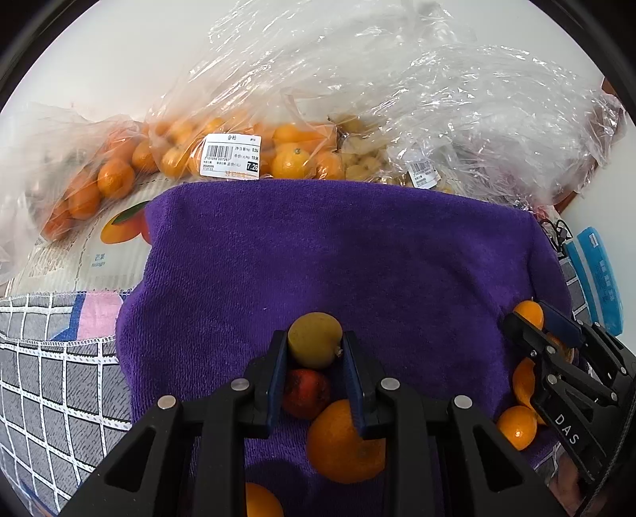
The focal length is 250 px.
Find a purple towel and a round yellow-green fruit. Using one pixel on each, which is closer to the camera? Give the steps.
Purple towel: at (338, 247), depth ~ 15.9 cm
Round yellow-green fruit: at (313, 339), depth ~ 10.9 cm
Compare the depths: 10.9 < 15.9
Closer: round yellow-green fruit
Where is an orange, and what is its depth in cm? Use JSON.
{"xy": [346, 442], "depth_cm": 8.0}
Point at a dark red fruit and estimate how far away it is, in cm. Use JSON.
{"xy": [306, 393], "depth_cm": 9.9}
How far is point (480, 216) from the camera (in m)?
0.170
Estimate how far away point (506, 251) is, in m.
0.183
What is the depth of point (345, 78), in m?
0.150
